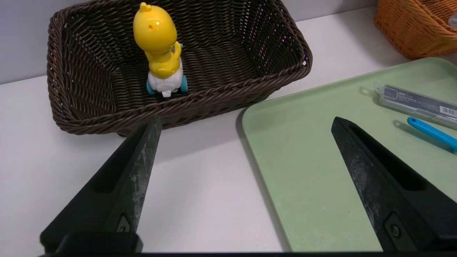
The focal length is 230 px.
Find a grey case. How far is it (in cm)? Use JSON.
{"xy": [417, 103], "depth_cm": 34.3}
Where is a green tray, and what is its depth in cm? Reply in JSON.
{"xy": [321, 178], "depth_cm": 30.4}
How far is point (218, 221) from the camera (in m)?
0.281
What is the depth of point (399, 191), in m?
0.074
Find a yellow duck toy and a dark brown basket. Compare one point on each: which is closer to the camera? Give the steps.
Yellow duck toy: at (159, 54), depth: about 29.3 cm
Dark brown basket: at (285, 71), depth: about 26.6 cm
Depths: 26.6 < 29.3
Closer to the camera: dark brown basket
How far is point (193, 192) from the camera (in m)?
0.297
